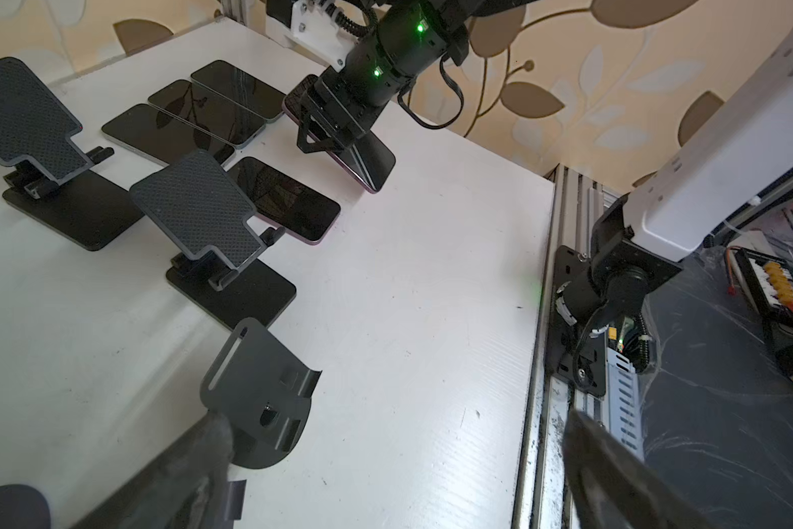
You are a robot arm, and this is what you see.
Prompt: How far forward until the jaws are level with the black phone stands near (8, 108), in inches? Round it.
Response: Around 10 in

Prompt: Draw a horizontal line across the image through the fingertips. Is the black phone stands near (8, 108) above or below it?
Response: Above

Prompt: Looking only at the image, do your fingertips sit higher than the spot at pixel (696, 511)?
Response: Yes

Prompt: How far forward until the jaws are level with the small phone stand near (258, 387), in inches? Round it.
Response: Around 4 in

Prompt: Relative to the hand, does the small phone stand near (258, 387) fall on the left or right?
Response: Left

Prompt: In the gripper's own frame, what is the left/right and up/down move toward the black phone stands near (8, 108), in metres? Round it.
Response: Left by 0.33 m / up by 0.05 m

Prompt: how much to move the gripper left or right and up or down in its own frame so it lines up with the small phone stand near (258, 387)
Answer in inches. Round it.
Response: Left by 4 in / down by 4 in

